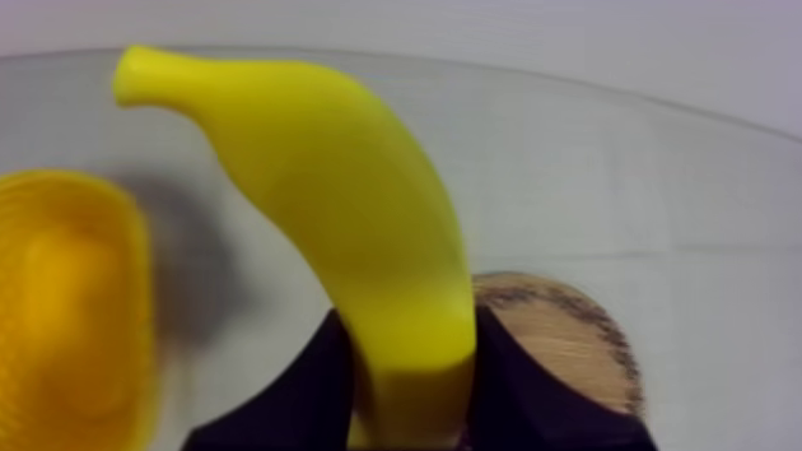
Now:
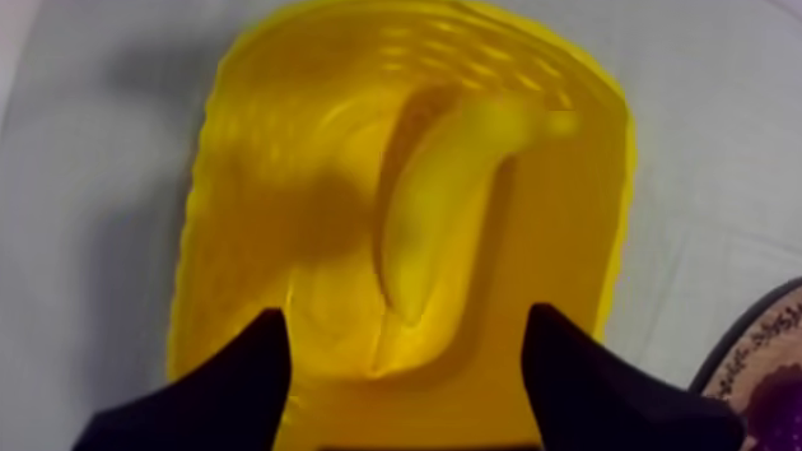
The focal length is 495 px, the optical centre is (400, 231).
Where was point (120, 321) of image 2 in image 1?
out of view
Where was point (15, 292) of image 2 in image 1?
out of view
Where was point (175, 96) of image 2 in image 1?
out of view
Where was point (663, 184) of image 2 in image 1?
[270, 256]
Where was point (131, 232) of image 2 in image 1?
out of view
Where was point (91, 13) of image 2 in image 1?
out of view
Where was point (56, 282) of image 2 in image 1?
out of view
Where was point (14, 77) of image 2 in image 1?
out of view
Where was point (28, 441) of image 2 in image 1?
out of view
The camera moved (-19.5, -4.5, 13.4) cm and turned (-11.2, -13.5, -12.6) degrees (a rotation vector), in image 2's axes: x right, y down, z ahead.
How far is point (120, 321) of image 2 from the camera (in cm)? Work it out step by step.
In image 1: out of view, so can't triangulate
Depth by eye ≈ 30.2 cm
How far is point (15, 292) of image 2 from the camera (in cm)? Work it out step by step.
In image 1: out of view, so can't triangulate
Depth by eye ≈ 30.0 cm
